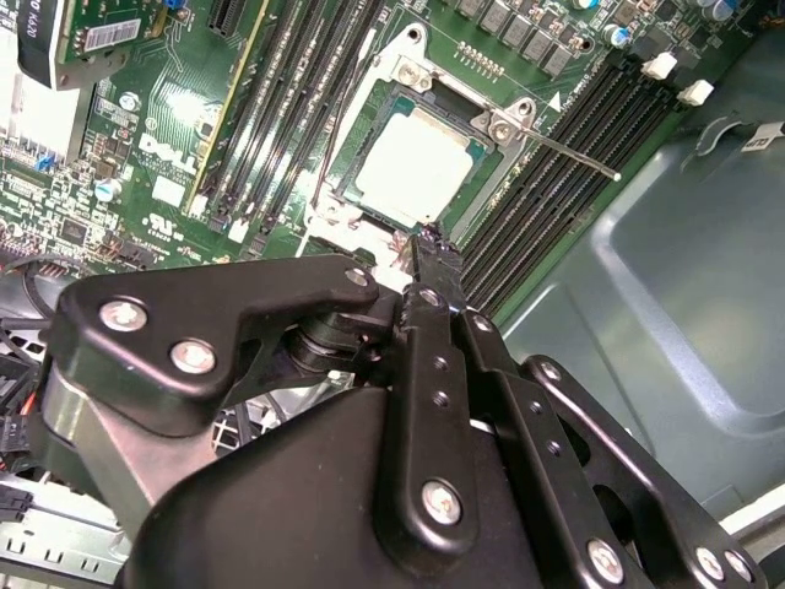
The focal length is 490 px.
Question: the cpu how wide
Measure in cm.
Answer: 4 centimetres

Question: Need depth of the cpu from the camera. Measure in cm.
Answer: 21 centimetres

